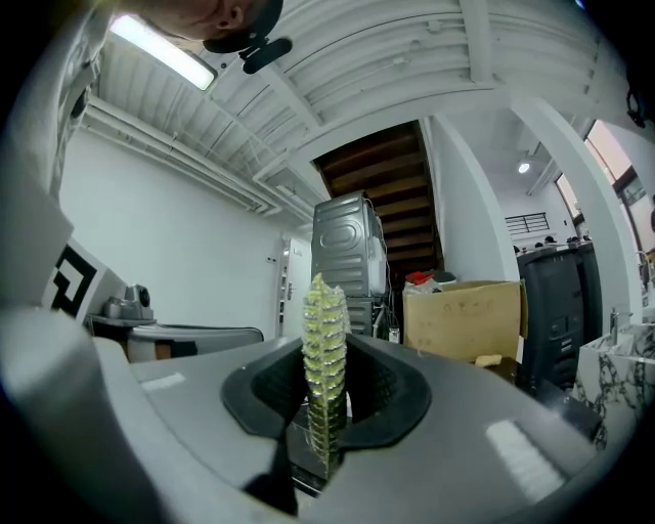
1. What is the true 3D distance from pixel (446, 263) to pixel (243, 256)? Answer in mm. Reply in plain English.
Between pixel (446, 263) and pixel (243, 256), the distance is 3044 millimetres.
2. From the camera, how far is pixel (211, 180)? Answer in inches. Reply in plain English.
Relative to the camera, pixel (211, 180) sits at a depth of 67.1 inches.
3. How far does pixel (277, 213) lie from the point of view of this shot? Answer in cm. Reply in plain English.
The camera sees pixel (277, 213) at a depth of 278.1 centimetres.
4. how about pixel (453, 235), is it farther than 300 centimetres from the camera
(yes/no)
No
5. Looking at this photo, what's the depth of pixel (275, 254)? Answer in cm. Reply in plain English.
Pixel (275, 254) has a depth from the camera of 274.9 centimetres.
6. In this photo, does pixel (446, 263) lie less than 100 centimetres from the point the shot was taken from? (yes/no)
No
